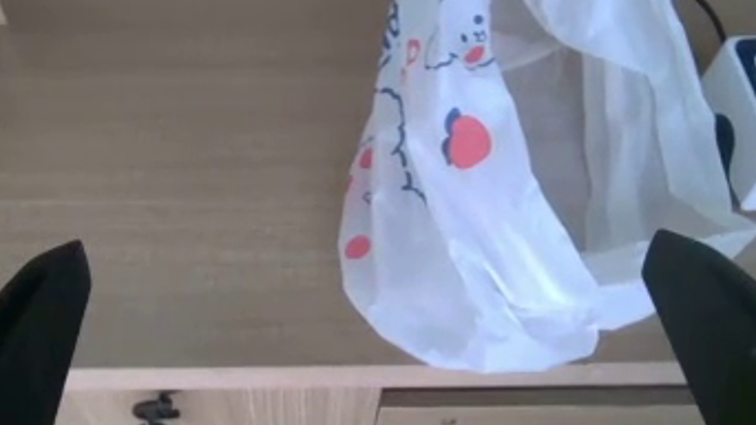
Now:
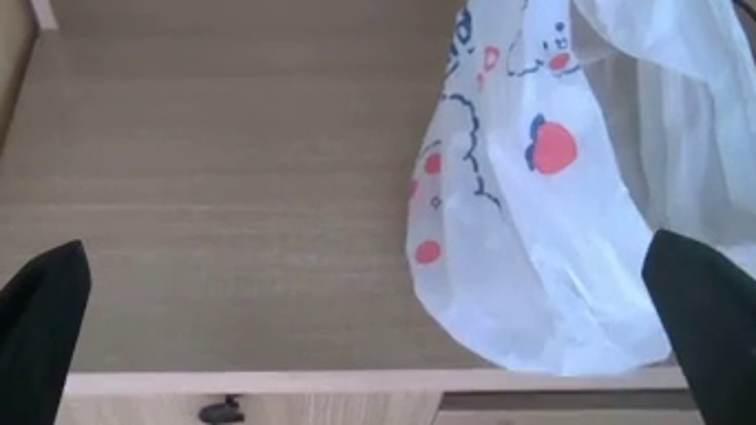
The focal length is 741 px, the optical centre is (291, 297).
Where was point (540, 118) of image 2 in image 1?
[455, 111]
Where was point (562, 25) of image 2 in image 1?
[481, 18]
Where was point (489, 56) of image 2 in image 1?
[411, 49]
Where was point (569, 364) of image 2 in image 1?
[490, 360]
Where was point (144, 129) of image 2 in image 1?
[87, 124]
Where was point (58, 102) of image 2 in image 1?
[2, 98]
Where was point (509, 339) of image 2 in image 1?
[432, 336]
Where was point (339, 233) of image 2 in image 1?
[276, 228]
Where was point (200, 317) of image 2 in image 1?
[131, 313]
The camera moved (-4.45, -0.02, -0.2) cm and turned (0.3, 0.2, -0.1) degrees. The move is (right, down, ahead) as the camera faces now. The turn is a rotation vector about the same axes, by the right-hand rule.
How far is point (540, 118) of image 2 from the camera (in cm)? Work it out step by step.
In image 1: (455, 111)
Lens distortion: small
Without the rotation = (455, 111) rotated by (-0.3, -0.2, 0.1) degrees = (452, 116)
Shift in x = 452 − 540 = -88 px
Pixels from centre = 452 − 291 = 161 px
Depth = (focal length × move right − pixels from centre × move ahead) ÷ shift = (741 × (-4.45) − 161 × (-0.2)) ÷ (-88) = (-3297.45 − (-32.2)) ÷ (-88) = -3265.25 ÷ (-88) = 37.1 cm
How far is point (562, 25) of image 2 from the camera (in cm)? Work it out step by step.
In image 1: (481, 18)
Lens distortion: small
Without the rotation = (481, 18) rotated by (-0.3, -0.2, 0.1) degrees = (478, 23)
Shift in x = 478 − 562 = -84 px
Pixels from centre = 478 − 291 = 187 px
Depth = (focal length × move right − pixels from centre × move ahead) ÷ shift = (741 × (-4.45) − 187 × (-0.2)) ÷ (-84) = (-3297.45 − (-37.4)) ÷ (-84) = -3260.05 ÷ (-84) = 38.8 cm
